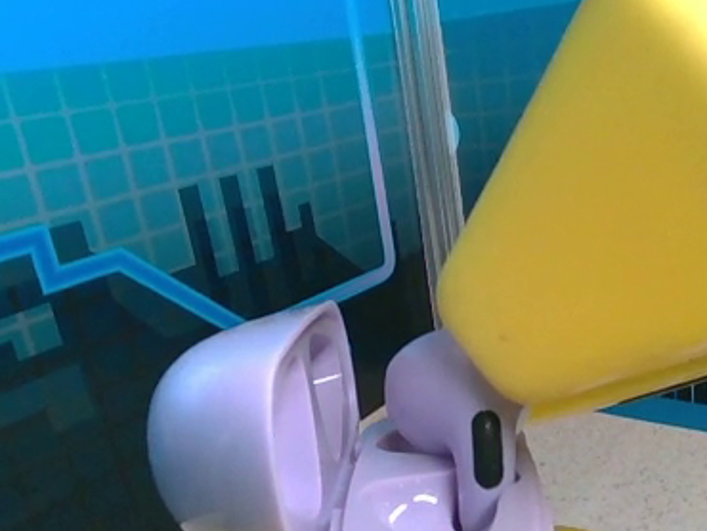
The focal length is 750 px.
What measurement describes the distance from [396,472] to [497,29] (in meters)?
0.76

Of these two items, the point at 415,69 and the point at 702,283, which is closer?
the point at 702,283

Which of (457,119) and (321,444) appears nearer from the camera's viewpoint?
(321,444)

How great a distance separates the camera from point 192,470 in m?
0.07

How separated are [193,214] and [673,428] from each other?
0.49 metres

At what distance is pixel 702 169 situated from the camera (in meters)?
0.05

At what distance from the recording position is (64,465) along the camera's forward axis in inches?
23.20

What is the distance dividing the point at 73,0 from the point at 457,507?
597 mm

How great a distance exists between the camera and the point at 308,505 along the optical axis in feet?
0.23

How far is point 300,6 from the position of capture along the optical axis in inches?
29.06

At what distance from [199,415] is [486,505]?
2.8 centimetres

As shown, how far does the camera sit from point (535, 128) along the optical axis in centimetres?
5.9

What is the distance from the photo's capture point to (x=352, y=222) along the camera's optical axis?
0.80m

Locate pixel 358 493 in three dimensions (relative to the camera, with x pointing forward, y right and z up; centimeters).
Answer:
(7.2, 0.1, -2.2)

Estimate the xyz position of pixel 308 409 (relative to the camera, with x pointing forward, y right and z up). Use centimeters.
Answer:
(7.3, -0.4, -1.4)

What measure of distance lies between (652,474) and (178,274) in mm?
447

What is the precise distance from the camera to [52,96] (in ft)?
1.89

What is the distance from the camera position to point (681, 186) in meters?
0.05

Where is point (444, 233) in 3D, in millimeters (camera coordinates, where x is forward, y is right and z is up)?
(875, 108, 37)

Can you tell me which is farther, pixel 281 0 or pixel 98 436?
pixel 281 0

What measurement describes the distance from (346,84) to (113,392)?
0.38m

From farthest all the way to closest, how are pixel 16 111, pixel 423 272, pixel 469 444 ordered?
pixel 423 272
pixel 16 111
pixel 469 444

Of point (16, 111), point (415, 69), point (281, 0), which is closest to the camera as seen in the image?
point (16, 111)
